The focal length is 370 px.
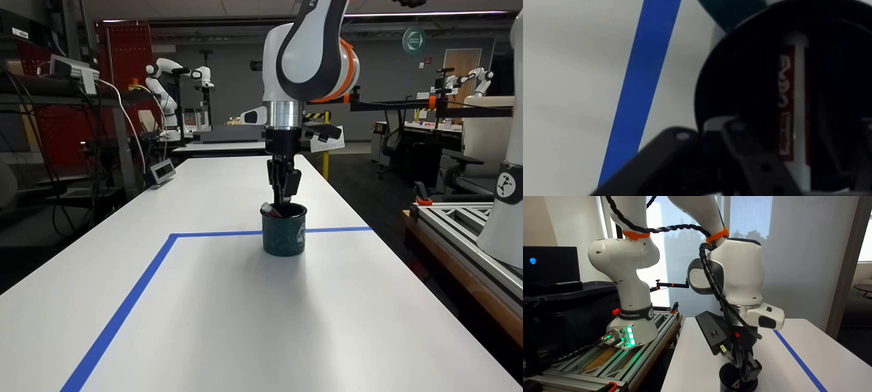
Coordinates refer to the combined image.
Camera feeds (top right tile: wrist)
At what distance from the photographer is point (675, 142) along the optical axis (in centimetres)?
11.7

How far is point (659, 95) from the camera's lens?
27.1 cm

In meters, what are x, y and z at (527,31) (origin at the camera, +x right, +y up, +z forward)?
(-0.117, 0.046, 0.257)

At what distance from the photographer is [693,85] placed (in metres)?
0.266

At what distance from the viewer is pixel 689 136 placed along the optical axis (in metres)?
0.120

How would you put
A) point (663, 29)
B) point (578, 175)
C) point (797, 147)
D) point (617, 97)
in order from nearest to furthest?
point (797, 147)
point (663, 29)
point (617, 97)
point (578, 175)

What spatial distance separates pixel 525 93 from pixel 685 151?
20.6 cm

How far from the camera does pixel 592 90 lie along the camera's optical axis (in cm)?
27.3

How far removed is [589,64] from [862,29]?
184 millimetres

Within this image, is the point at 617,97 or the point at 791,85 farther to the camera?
the point at 617,97

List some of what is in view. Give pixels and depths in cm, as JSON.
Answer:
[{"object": "marker", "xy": [793, 103], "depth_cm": 18.4}]

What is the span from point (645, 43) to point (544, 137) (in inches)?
4.47

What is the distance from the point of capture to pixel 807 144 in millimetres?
175

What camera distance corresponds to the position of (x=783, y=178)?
94 millimetres

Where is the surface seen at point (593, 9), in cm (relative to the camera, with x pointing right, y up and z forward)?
(-6.9, 5.9, 24.7)

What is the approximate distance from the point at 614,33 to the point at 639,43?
1.8 centimetres

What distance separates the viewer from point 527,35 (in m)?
0.258

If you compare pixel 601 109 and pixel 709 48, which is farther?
pixel 601 109
